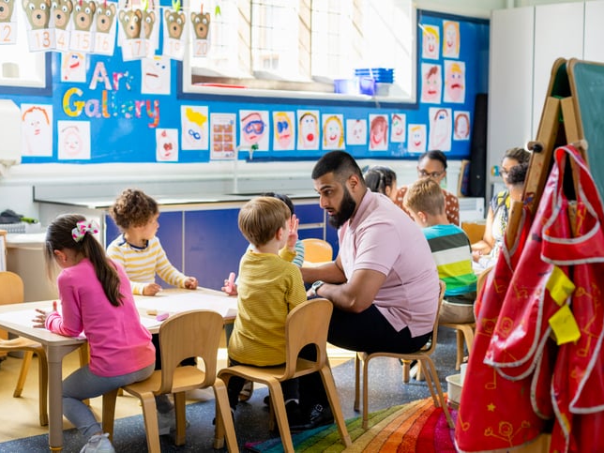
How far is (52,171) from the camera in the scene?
5555 mm

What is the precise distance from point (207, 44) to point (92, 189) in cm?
121

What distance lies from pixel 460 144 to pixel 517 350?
639cm

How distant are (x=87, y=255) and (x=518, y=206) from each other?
1.62 m

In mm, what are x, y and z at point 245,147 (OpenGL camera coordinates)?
(-419, 582, -6616)

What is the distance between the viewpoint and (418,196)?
4.37 meters

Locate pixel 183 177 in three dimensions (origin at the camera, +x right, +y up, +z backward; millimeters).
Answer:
(-832, 342, -6275)

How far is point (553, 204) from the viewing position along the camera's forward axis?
6.69 ft

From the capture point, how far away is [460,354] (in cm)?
464

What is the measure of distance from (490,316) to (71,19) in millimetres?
3817

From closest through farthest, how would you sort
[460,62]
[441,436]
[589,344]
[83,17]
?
[589,344], [441,436], [83,17], [460,62]

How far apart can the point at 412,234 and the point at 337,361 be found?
1.40m

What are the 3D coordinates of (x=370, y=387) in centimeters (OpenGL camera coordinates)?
(33, -78, -435)

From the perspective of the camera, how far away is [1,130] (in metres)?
5.19

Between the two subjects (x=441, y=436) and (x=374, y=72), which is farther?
(x=374, y=72)

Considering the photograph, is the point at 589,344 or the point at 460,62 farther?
the point at 460,62

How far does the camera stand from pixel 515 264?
7.10 ft

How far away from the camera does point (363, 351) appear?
12.1 ft

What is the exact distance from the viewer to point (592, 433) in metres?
2.04

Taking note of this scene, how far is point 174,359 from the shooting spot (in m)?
3.07

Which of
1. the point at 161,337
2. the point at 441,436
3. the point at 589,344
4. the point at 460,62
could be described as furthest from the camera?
the point at 460,62

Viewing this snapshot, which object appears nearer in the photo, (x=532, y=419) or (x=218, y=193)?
(x=532, y=419)

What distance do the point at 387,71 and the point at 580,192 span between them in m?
5.55
